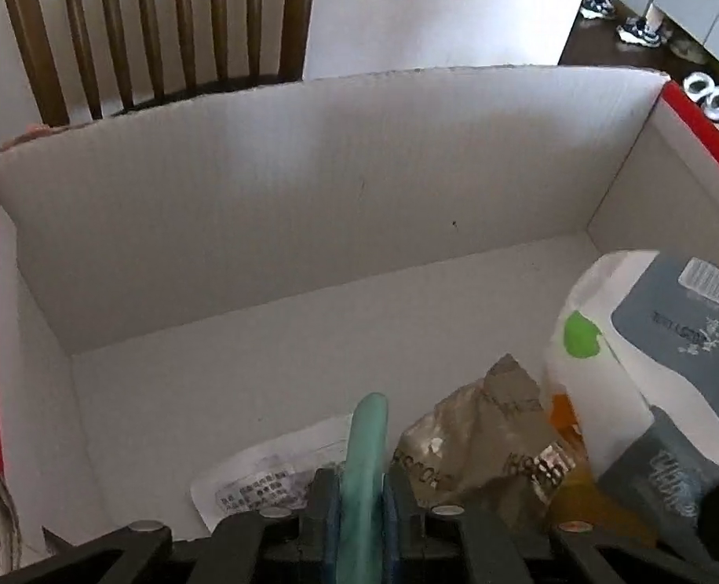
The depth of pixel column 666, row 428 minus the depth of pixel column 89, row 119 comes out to -677 mm.
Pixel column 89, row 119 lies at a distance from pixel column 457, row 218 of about 739 mm.
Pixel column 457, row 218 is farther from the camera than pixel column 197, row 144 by 81 mm.
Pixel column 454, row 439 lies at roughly 179 mm from the camera.
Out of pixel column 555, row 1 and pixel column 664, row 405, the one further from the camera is pixel column 555, row 1.
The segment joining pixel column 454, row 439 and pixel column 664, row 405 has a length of 71 mm.
